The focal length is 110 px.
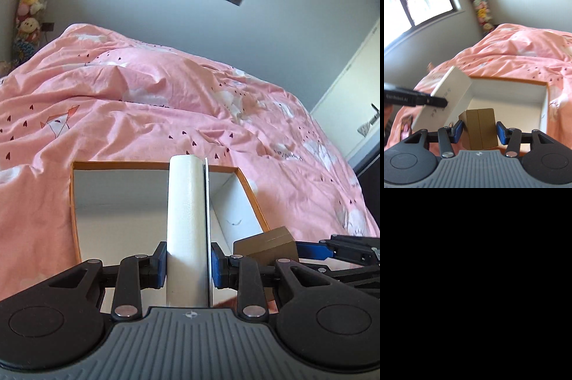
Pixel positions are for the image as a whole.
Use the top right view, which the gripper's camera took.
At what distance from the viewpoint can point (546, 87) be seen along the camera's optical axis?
0.27m

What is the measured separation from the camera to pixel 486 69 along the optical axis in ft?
1.75

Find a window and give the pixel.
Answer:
[409,13]

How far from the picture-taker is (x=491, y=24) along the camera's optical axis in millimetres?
1802

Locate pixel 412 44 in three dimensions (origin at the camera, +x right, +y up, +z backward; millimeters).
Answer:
(-842, 640, -1090)

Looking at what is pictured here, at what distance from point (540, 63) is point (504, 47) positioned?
0.867 ft

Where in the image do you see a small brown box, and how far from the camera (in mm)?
(482, 127), 136 mm

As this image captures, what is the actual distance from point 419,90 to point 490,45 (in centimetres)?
52.6

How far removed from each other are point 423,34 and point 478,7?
44.51 inches

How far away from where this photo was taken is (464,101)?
1.393 feet

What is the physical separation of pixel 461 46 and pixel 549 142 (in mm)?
1872

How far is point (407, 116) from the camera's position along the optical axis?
372 mm

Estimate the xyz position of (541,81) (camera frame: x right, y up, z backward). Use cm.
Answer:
(19.2, 3.8, -28.5)

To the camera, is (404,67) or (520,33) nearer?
(520,33)

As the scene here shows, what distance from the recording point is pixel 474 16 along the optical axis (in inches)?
66.35

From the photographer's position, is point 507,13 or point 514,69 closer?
point 514,69

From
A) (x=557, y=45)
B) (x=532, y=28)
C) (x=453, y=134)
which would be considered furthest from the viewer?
(x=532, y=28)

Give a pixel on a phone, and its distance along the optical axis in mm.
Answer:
[405, 126], 351 mm

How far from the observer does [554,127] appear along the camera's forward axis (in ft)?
0.92

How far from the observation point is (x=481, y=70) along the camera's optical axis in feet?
1.77
